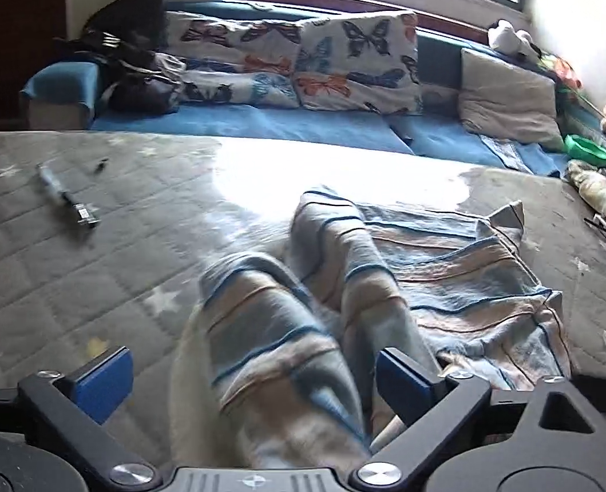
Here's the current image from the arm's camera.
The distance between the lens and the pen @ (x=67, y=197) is 348 mm.
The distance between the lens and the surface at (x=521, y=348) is 275 mm.
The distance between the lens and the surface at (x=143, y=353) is 244 mm.
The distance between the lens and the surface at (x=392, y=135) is 1575 mm.
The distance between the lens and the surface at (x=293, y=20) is 1743 mm.
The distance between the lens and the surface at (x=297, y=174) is 465 mm.
